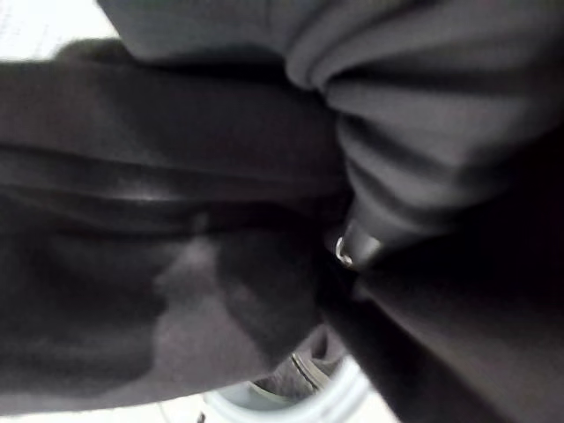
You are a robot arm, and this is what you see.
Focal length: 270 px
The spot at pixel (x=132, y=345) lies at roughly 0.097 m from the camera.
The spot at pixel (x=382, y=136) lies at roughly 0.065 m from the camera.
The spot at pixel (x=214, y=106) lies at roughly 0.078 m from the camera.
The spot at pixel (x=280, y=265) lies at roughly 0.095 m from the camera.
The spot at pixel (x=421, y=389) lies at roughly 0.068 m from the camera.
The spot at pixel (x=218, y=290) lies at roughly 0.094 m from the camera.
